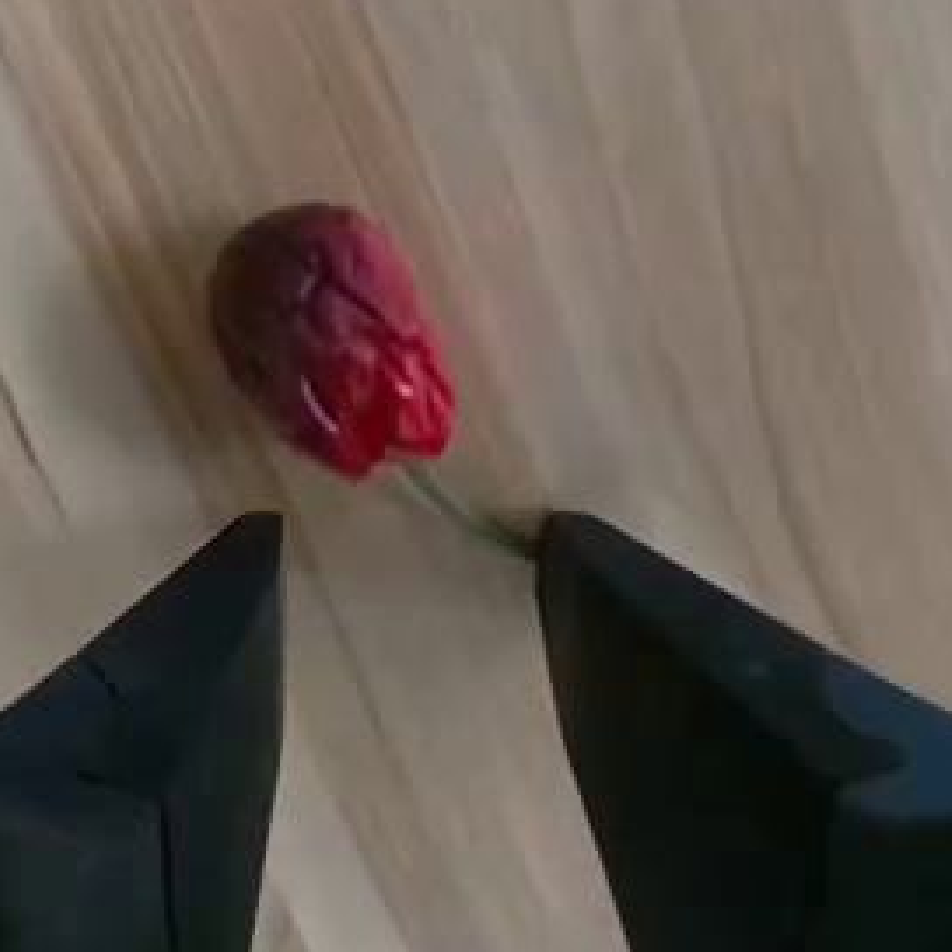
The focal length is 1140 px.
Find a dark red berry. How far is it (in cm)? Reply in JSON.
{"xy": [330, 341], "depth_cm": 9.2}
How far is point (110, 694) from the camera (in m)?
0.07
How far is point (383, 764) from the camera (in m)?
0.11
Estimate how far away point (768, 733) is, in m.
0.07
